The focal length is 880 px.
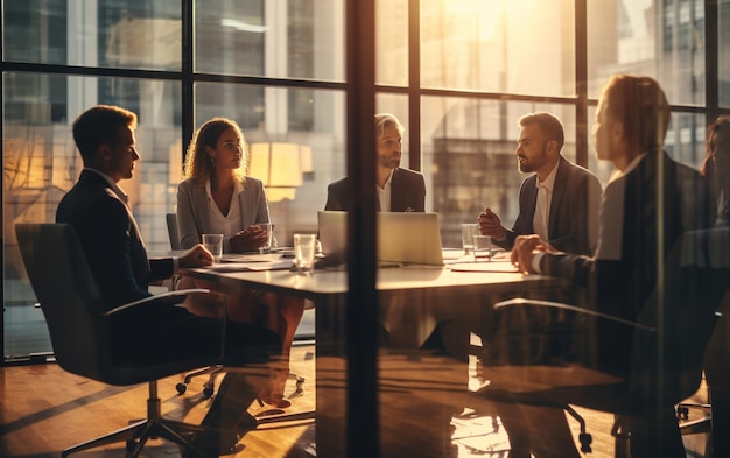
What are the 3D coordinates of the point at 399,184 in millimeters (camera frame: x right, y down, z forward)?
(156, -201, 3969)

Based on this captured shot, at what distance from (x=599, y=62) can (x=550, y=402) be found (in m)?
1.01

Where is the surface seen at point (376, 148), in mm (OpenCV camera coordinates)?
(26, -186, 2023)

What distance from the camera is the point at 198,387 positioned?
3.18 metres

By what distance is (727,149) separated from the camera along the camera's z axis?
2.48m

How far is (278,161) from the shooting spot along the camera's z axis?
15.8 feet

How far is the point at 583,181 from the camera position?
8.53 feet

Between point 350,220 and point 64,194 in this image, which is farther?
point 64,194

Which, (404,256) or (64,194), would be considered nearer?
(404,256)

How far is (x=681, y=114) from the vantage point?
8.07ft

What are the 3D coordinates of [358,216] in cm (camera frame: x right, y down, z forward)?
(-1, -3, 202)

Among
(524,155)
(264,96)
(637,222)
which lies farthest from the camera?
(264,96)

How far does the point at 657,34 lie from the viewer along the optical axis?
8.21 feet

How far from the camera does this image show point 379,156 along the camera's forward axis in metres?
2.07

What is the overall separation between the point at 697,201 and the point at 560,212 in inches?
21.0

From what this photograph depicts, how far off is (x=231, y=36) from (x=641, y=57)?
13.5ft

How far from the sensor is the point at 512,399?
2598 millimetres

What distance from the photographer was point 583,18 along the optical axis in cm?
274

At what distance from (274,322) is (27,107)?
3471 millimetres

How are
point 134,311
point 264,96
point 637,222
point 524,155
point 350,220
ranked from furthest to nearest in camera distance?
point 264,96 → point 524,155 → point 134,311 → point 637,222 → point 350,220

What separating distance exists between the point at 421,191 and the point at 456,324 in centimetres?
227

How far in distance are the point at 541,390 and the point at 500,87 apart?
12.5ft

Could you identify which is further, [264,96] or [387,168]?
[264,96]
